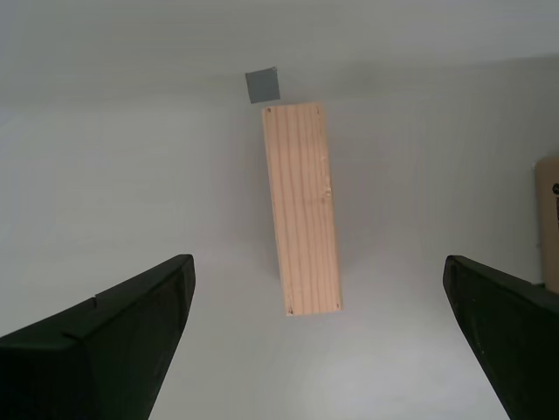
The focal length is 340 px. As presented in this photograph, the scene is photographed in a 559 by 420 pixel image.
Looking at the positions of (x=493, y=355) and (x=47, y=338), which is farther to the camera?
(x=493, y=355)

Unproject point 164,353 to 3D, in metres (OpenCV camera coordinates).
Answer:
(-0.031, 0.036, 0.087)

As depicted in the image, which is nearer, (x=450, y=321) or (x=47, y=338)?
(x=47, y=338)

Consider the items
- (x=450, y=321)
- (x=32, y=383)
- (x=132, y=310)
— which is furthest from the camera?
(x=450, y=321)

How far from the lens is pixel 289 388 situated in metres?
0.271

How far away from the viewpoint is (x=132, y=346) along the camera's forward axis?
0.237 ft

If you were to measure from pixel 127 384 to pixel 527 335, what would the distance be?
0.282ft

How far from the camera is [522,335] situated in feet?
0.243

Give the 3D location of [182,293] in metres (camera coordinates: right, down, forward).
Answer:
(-0.030, 0.023, 0.096)

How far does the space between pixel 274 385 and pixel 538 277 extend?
0.694 ft

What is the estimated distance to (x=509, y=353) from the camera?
0.256 ft

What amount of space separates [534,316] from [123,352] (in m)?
0.085

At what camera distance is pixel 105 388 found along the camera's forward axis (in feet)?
0.210

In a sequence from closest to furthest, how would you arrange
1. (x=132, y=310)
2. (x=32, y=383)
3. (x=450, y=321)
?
(x=32, y=383), (x=132, y=310), (x=450, y=321)

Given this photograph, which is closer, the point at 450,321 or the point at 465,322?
the point at 465,322

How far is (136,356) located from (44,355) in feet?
0.085

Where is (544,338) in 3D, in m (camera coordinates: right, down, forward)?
(0.052, 0.026, 0.068)

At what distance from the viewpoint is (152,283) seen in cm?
8.2

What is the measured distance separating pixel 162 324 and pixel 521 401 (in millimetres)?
85

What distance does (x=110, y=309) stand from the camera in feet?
0.224

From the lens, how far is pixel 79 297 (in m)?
0.250

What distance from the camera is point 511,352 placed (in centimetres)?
7.7

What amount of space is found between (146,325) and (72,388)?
0.072 ft
